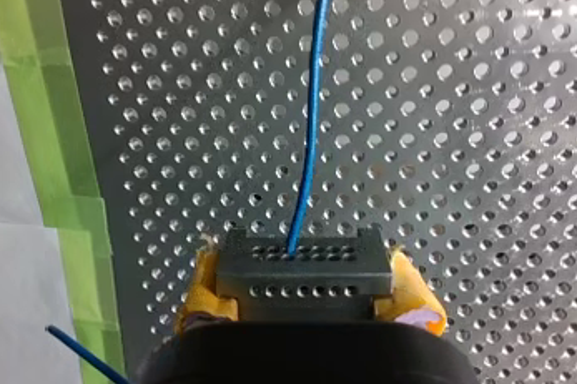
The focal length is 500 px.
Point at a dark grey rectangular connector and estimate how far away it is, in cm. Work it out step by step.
Location: (315, 285)
Opposite edges: (216, 274), (391, 274)
Size in the image = 391 - 216 = 175 px
Real size ≈ 4.2 cm
Depth = focal length · real size / size in the image = 500 · 4.2 / 175 = 12.0 cm
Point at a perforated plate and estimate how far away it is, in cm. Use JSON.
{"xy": [483, 142], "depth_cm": 30.3}
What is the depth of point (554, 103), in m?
0.291
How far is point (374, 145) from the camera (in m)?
0.315
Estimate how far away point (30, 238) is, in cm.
38.4
